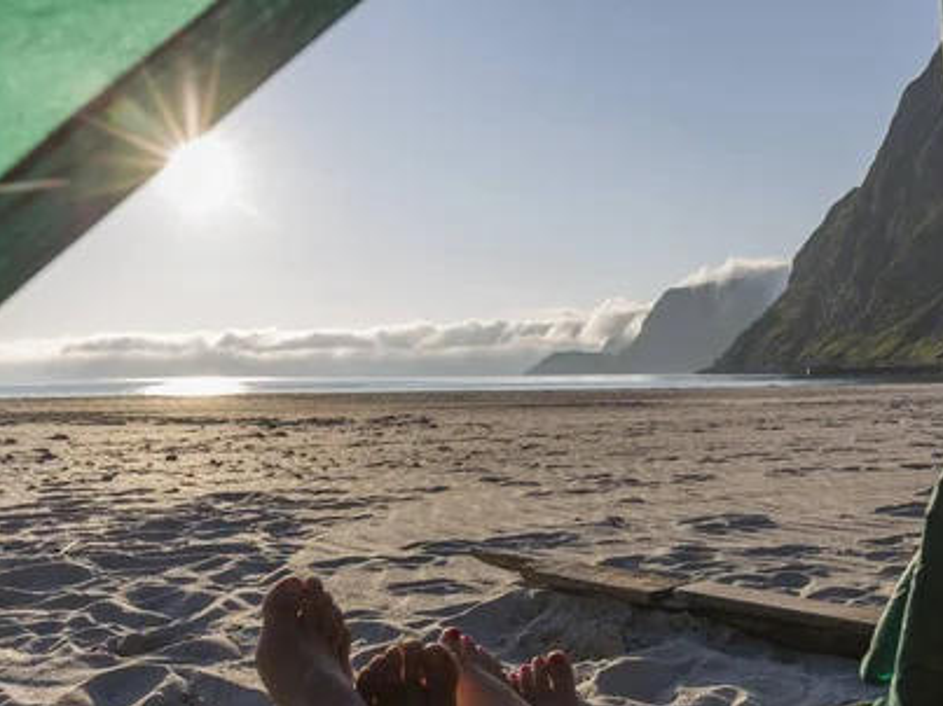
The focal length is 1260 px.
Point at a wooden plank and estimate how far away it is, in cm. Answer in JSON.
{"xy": [785, 618], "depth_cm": 288.1}
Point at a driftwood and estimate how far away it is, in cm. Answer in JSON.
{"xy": [707, 604], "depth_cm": 301.2}
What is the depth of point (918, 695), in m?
1.829
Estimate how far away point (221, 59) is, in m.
1.601
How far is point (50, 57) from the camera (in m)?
1.492
